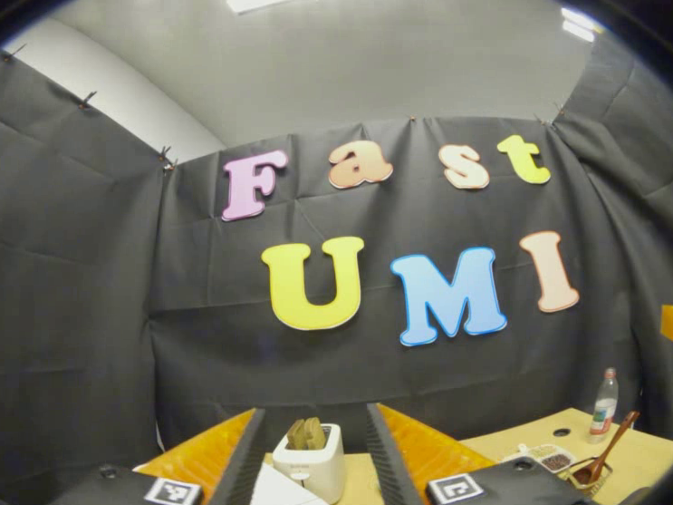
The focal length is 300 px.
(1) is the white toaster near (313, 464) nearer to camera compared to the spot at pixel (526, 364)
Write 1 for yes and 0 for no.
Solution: 1
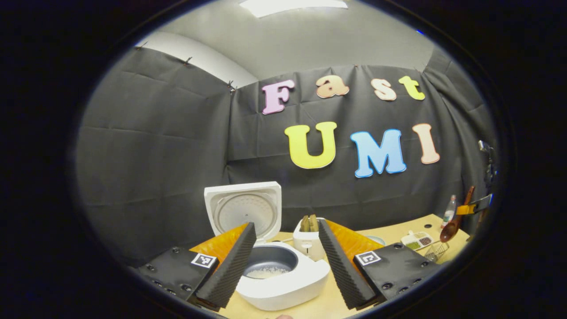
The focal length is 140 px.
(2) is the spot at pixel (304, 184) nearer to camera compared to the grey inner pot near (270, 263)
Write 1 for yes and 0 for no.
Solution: 0
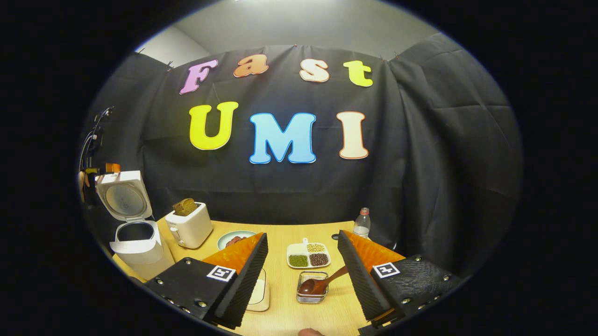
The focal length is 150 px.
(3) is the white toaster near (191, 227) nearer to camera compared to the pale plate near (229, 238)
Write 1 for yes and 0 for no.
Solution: 1
